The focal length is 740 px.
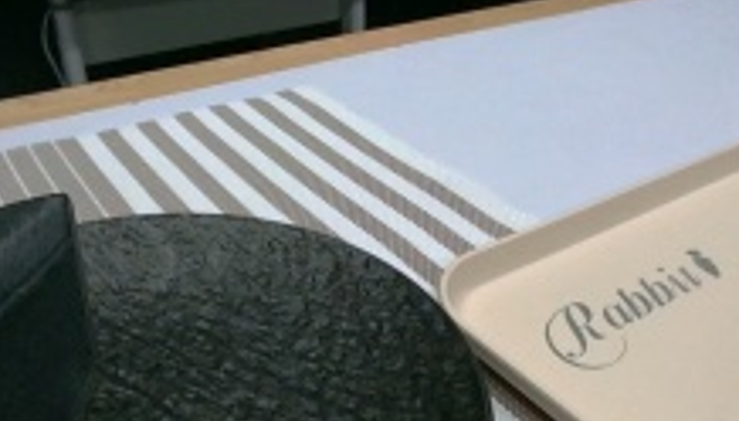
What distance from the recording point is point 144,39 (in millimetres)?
1810

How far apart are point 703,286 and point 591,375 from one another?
8.2 cm

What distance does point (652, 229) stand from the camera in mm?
336

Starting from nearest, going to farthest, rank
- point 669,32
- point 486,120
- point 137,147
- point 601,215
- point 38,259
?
1. point 38,259
2. point 601,215
3. point 137,147
4. point 486,120
5. point 669,32

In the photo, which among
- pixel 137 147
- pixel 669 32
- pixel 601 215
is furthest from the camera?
pixel 669 32

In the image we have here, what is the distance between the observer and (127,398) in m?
0.227

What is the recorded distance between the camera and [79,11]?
1.700 meters

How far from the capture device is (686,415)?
0.233 metres

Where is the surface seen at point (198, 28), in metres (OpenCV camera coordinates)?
(-0.429, -0.451, 1.881)

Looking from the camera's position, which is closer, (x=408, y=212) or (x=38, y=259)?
(x=38, y=259)

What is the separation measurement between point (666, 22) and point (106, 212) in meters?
0.525

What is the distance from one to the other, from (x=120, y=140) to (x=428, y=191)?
174mm

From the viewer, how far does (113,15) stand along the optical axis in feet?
5.752

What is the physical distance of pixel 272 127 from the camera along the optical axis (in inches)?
16.91

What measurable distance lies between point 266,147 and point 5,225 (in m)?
0.326

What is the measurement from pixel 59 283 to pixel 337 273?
0.625 ft

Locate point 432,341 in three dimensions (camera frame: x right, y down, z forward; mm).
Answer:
(20, 43, 237)

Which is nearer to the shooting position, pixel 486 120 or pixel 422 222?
pixel 422 222

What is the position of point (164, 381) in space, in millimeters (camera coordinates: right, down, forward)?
(-66, 55, 235)

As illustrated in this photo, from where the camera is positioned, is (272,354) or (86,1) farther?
(86,1)

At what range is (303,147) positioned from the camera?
40.7 cm

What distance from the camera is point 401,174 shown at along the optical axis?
38.3 centimetres

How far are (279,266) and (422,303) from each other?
0.059 meters
